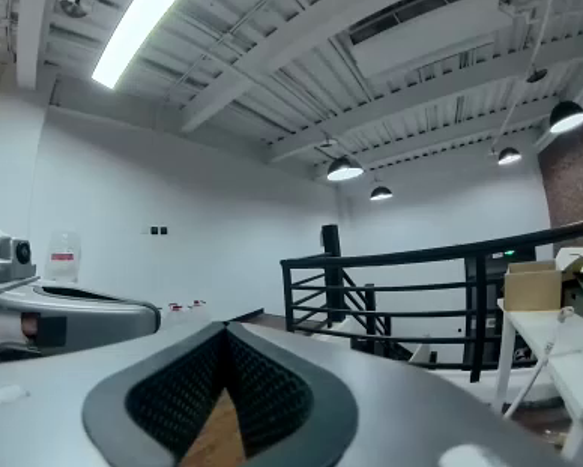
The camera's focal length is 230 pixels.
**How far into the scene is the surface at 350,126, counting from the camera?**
326.6 centimetres

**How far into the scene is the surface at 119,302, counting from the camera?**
12.0 centimetres

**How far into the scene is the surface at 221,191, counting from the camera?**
315.3 centimetres

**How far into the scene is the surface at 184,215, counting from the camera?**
261.6 centimetres

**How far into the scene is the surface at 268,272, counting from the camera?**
393.0 centimetres

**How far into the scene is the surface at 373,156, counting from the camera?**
499.1 centimetres

